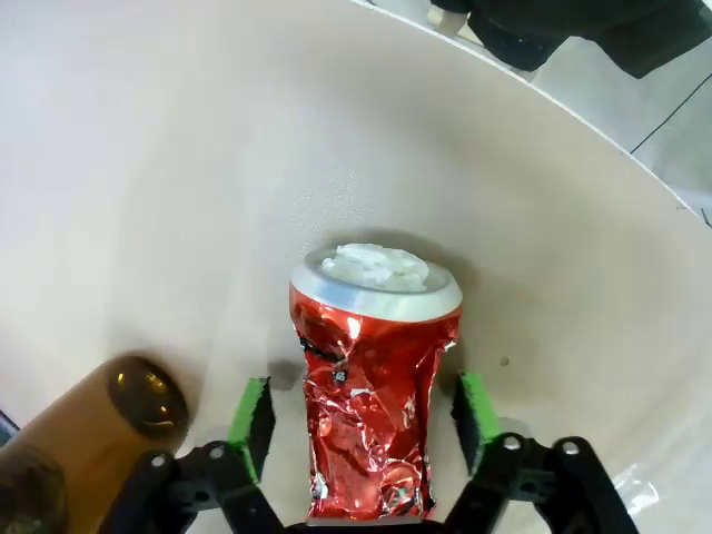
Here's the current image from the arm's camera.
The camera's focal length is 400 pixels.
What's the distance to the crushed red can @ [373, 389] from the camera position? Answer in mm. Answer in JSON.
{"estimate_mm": 106}
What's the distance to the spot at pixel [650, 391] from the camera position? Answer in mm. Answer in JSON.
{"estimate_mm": 150}
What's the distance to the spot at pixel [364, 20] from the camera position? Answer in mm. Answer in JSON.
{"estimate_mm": 124}
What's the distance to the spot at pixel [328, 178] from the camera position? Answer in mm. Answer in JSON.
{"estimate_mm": 139}
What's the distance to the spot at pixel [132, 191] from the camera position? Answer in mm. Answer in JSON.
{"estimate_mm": 147}
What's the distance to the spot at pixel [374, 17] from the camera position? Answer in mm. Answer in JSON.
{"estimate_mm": 124}
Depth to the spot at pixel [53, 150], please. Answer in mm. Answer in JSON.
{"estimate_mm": 145}
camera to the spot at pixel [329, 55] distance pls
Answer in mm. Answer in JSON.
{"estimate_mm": 128}
